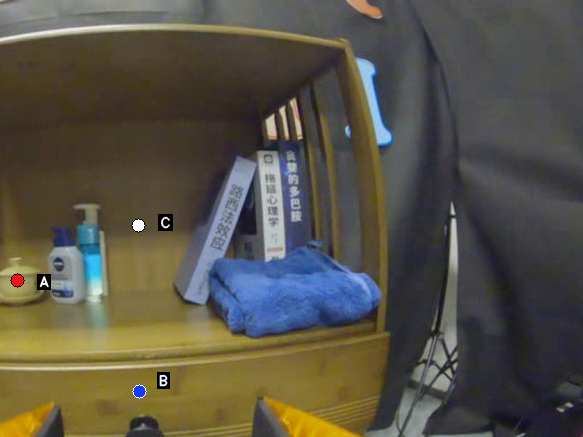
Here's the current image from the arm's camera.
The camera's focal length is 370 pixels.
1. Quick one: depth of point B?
Roughly 11.0 inches.
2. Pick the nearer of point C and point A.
Point A.
